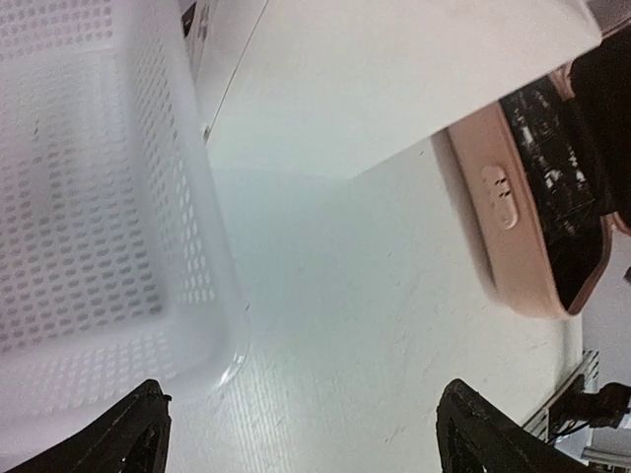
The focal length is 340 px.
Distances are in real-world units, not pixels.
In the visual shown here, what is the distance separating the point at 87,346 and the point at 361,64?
285 mm

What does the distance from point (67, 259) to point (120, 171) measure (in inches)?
3.49

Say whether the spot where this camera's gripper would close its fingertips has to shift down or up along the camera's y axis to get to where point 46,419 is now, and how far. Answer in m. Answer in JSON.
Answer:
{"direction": "down", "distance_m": 0.055}

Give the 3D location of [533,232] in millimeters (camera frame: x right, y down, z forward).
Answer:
(266, 1, 336)

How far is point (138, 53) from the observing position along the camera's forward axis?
0.23 metres

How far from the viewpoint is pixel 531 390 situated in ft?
1.55

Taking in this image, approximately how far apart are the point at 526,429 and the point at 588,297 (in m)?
0.27

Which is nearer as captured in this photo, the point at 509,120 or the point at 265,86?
the point at 265,86

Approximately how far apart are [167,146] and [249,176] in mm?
114

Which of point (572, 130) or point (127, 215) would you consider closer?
point (127, 215)

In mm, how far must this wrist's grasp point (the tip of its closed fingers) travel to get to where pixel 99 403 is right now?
140

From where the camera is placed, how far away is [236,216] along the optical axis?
303 mm

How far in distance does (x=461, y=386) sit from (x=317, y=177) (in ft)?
0.93

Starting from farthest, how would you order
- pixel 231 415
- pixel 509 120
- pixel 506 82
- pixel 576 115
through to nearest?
pixel 576 115 → pixel 509 120 → pixel 231 415 → pixel 506 82

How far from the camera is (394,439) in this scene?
1.099 ft

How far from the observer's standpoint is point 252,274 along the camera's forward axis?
301 mm

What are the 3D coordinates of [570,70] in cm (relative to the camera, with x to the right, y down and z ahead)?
(54.6, -33.4, 49.5)

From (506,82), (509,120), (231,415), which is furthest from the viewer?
(509,120)

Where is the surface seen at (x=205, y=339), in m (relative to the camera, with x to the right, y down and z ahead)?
(-0.065, 0.069, 0.201)

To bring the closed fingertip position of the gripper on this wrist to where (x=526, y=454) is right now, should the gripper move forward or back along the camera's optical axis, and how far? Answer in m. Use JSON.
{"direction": "back", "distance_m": 0.042}

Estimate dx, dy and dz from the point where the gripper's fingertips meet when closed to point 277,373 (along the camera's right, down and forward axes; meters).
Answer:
(-0.027, 0.080, 0.200)

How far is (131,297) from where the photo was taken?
250 millimetres

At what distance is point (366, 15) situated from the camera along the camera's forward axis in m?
0.12

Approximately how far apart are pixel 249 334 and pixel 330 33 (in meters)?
0.25

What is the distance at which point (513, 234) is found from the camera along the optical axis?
370mm

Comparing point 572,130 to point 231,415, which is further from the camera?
point 572,130

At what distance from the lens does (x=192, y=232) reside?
19.9 cm
